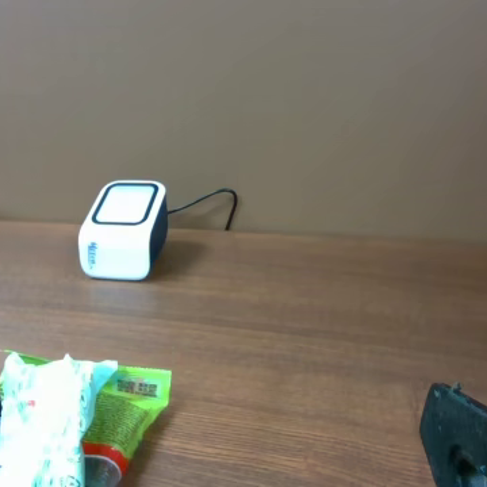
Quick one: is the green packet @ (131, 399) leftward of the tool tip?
yes
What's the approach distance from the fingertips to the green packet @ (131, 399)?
Roughly 0.171 meters ahead of the tips.
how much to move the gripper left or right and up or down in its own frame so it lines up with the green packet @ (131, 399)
The gripper should go 0.059 meters left and 0.166 meters down.
